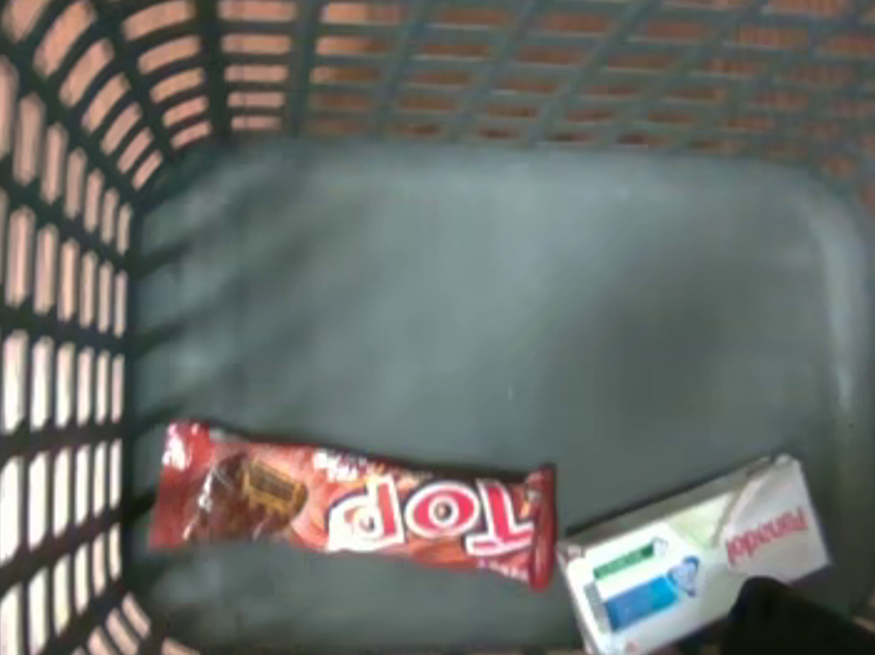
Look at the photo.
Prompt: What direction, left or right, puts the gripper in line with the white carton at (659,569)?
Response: right

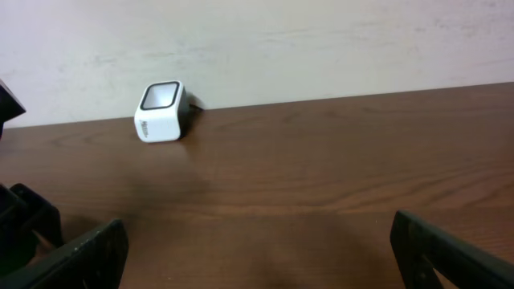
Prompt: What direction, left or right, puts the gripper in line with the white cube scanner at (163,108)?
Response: left

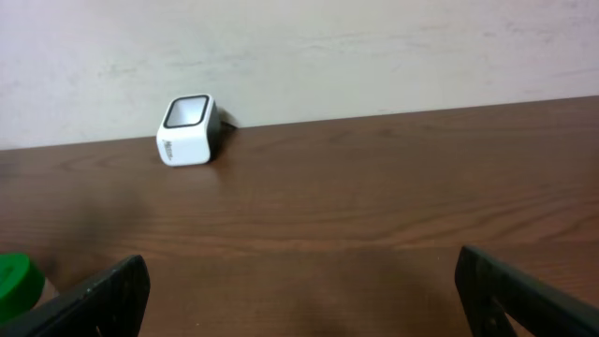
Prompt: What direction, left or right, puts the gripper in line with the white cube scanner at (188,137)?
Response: left

